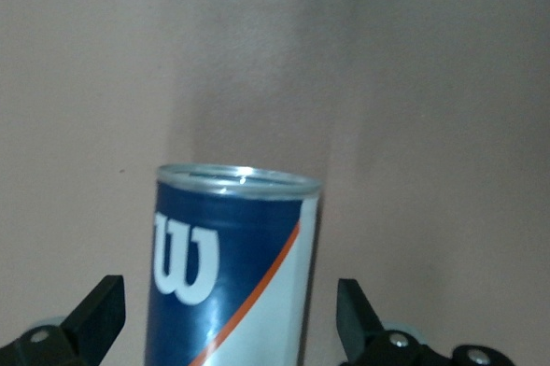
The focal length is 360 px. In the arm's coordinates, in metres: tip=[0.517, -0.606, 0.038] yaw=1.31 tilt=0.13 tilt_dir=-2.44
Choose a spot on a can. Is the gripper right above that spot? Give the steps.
Can: pixel (232, 252)
Spot straight below the gripper: (231, 299)
Offset right in the picture ≈ 0.006 m
Offset up in the picture ≈ 0.028 m
Picture right, in the arm's axes = (cos(yaw), sin(yaw)) = (cos(1.31), sin(1.31)) = (0.258, 0.966)
Picture up, in the arm's axes = (-sin(yaw), cos(yaw)) = (-0.966, 0.258)
Move = offset right × picture right + offset up × picture up = 0.006 × (0.258, 0.966) + 0.028 × (-0.966, 0.258) = (-0.025, 0.013) m
New position = tip + move = (0.517, -0.606) + (-0.025, 0.013) = (0.492, -0.593) m
Length of the move = √((-0.025)² + 0.013²) = 0.028 m
Lined up (within 0.02 m)? 0.028 ≥ 0.02, so no
